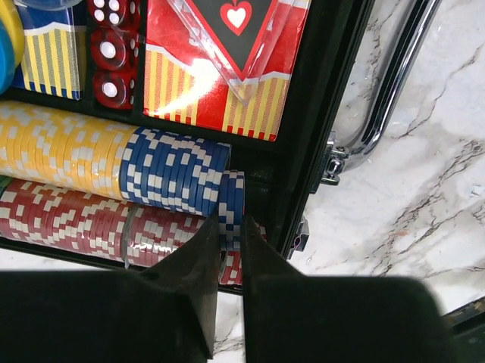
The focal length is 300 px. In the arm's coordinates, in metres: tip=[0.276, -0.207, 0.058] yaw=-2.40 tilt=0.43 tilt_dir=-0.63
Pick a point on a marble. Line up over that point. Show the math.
Marble: at (403, 215)
Spot straight below the gripper: (231, 222)
Error right in the picture ≈ 0.106 m
Error up in the picture ≈ -0.018 m, after correcting for the viewing angle (in raw pixels, the point is above the landing spot)
Picture right, in the arm's axes = (cos(yaw), sin(yaw)) = (cos(-2.40), sin(-2.40)) = (-0.737, -0.675)
Picture up, in the arm's axes = (-sin(yaw), cos(yaw)) = (0.675, -0.737)
Move = error right · picture right + error up · picture up = 0.106 · (-0.737, -0.675) + (-0.018) · (0.675, -0.737) = (-0.090, -0.058) m
New position = tip + move = (0.276, -0.207) + (-0.090, -0.058) = (0.186, -0.265) m
Distance to move = √((-0.090)² + (-0.058)²) = 0.107 m
Already lined up (within 0.02 m)? 0.107 ≥ 0.02, so no
